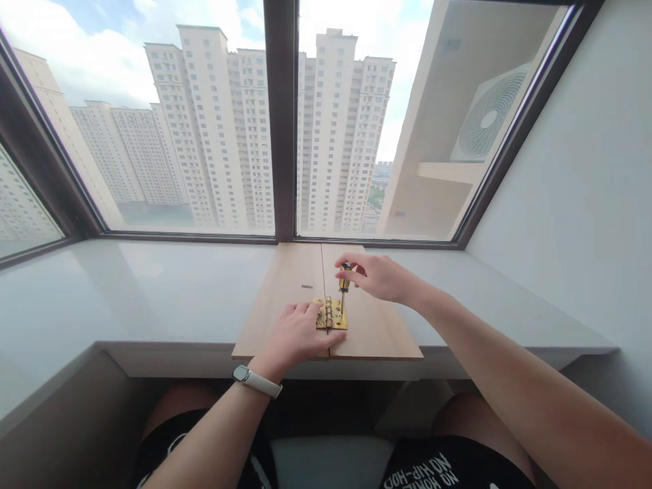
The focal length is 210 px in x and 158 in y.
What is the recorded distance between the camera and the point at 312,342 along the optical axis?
35.5 centimetres

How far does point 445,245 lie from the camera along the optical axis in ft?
3.14

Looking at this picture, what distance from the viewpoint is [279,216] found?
778 mm

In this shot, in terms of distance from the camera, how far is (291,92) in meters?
0.56

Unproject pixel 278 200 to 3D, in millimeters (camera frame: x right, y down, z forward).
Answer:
(-168, -206, 741)

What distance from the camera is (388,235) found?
1938 millimetres

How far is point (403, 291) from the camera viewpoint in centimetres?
27.7

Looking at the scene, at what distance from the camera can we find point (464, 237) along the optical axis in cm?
89.4

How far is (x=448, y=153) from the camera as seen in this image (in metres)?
1.42

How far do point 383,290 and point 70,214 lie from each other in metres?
1.15

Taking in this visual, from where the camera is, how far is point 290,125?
23.74 inches

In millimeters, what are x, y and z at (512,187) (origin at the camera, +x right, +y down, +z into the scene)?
(592, -241, 691)

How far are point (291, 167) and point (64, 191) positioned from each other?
2.683 ft

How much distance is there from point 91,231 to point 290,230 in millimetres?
821

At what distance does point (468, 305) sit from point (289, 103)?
1130 mm

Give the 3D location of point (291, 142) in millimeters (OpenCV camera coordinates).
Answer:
(-107, -412, 632)
